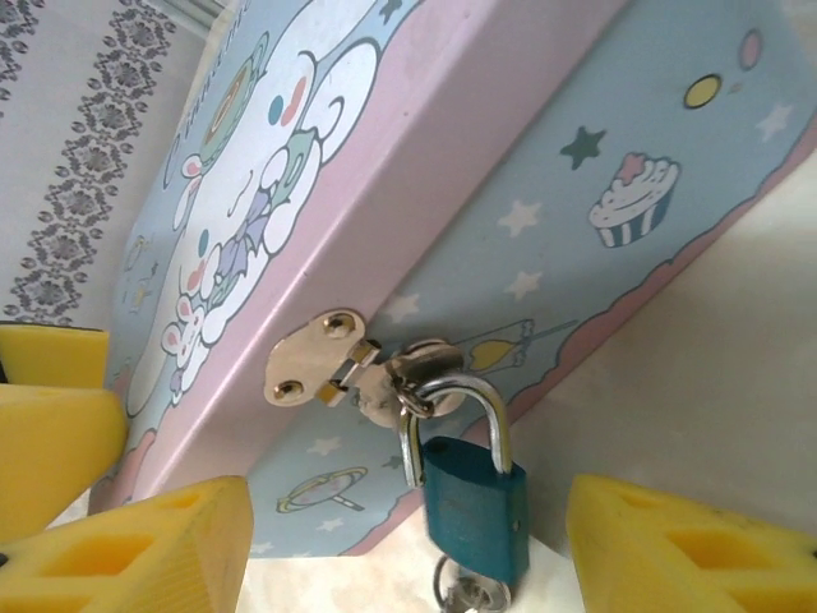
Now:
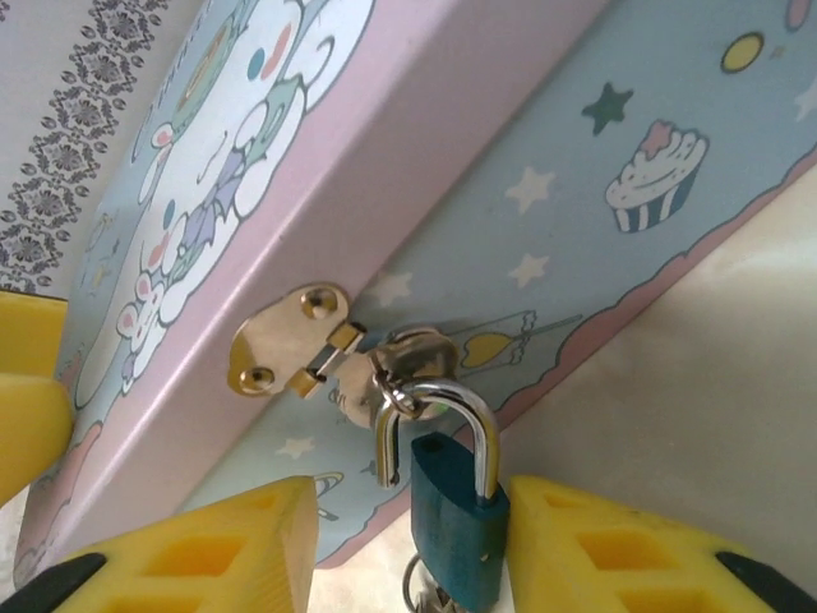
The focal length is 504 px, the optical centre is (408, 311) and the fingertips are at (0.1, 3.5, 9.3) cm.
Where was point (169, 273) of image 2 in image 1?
[207, 299]
